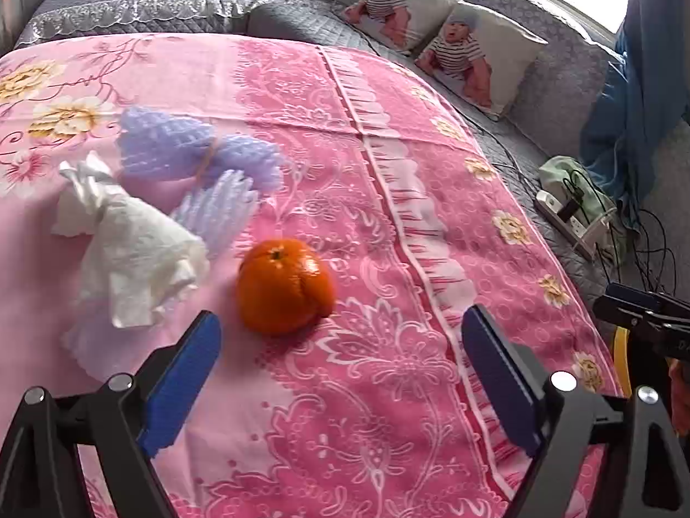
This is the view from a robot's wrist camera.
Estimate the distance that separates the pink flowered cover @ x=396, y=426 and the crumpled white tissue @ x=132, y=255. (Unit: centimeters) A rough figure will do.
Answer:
16
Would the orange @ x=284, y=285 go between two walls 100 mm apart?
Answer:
yep
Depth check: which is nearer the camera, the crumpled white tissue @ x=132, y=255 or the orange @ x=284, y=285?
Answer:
crumpled white tissue
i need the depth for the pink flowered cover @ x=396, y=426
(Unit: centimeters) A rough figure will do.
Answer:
17
